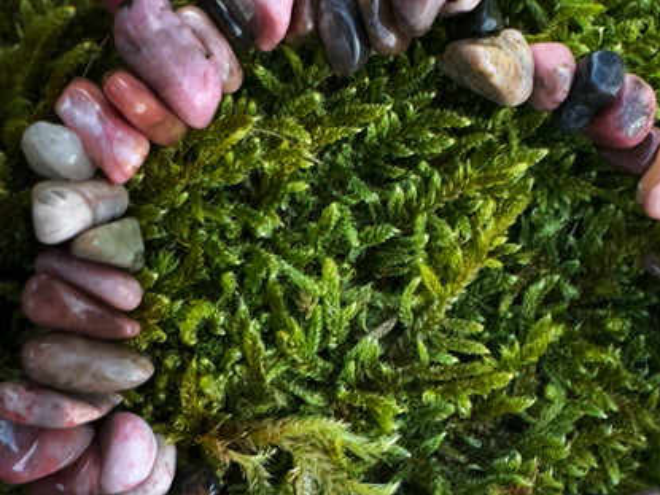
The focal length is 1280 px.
Do you think pixel (438,268) or the polished stone bead @ (167,56) is closer to the camera?
The polished stone bead @ (167,56).

Work out how far the pink and white veined stone @ (102,131) is from the camera's viewpoint. A rough figure will do.
~13 cm.

How far from the camera would you say pixel (99,51) is? A rough figure will do.
~13 cm.

Let me know the depth of pixel (330,198). A rough figure will do.
~14 cm.

